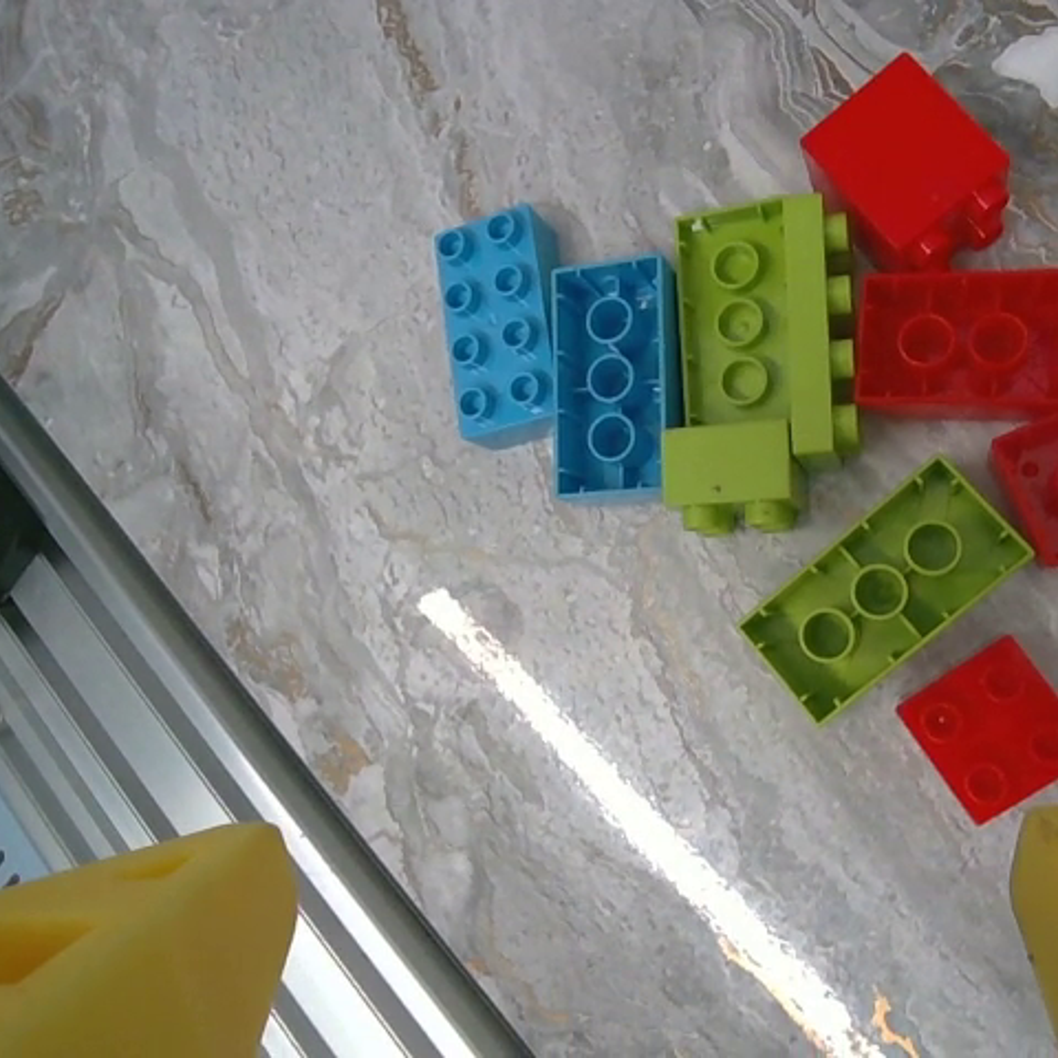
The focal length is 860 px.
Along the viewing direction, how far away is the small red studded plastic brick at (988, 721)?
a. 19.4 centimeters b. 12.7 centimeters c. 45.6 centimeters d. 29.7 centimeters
a.
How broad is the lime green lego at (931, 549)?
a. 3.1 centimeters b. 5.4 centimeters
a.
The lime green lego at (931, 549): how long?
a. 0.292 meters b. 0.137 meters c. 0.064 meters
c.
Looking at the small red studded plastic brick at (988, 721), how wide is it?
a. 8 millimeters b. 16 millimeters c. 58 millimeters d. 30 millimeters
d.
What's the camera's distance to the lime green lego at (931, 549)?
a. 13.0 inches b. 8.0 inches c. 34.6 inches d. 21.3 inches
b.
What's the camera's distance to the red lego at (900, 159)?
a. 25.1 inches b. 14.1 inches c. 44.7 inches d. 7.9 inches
d.
